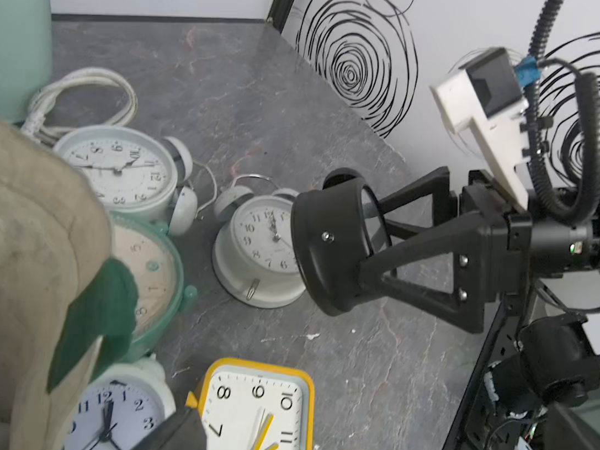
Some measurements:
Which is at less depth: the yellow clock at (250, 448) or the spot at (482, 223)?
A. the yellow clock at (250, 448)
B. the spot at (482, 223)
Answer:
B
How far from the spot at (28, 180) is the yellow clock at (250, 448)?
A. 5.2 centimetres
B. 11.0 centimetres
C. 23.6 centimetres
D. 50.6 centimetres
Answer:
C
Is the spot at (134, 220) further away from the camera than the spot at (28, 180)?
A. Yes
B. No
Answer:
A
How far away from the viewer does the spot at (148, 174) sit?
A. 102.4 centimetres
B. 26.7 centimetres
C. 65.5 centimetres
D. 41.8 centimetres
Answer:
D
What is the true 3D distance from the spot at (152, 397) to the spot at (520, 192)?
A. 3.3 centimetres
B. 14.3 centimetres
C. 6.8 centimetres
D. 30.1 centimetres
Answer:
D
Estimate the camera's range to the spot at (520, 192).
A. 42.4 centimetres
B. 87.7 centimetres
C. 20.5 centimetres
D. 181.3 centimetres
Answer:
C
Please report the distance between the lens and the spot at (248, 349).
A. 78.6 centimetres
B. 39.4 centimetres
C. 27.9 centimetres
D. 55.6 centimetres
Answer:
B
